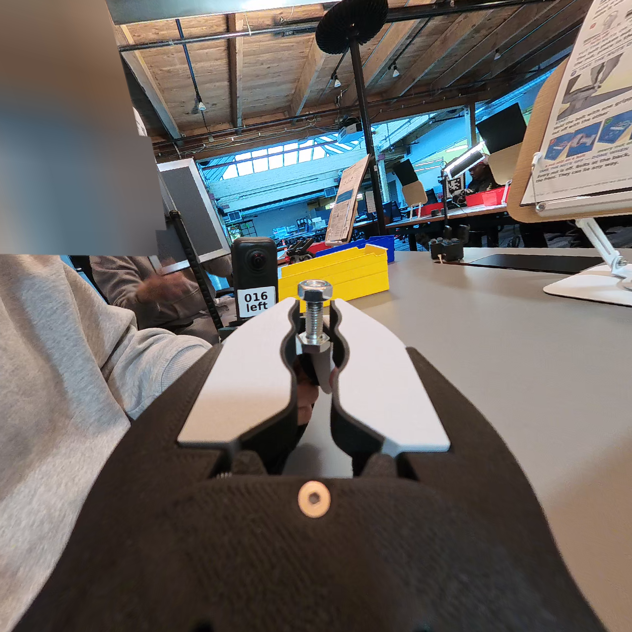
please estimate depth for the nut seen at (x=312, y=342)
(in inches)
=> Depth: 5.9 in.
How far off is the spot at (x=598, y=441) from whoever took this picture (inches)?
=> It's about 7.7 in away.
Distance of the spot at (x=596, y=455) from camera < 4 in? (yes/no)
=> no
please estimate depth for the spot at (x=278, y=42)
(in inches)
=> Depth: 143.3 in.
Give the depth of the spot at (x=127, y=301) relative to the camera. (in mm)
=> 997 mm, roughly.
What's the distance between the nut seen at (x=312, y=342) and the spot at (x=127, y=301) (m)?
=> approx 1.105 m
